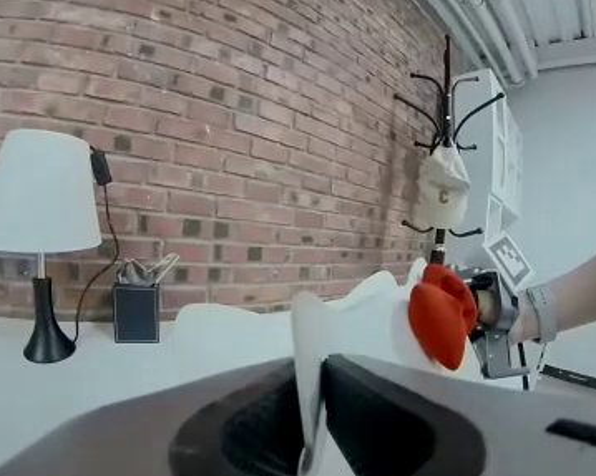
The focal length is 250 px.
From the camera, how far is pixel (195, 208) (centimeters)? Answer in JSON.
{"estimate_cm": 59.8}

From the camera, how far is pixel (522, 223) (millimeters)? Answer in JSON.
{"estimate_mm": 1547}

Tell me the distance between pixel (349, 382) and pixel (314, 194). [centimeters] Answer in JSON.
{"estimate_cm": 73.9}

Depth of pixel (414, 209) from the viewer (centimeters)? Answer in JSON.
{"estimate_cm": 114.4}

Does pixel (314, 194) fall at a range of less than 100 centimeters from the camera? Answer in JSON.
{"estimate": true}

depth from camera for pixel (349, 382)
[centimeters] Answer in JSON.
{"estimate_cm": 8.6}

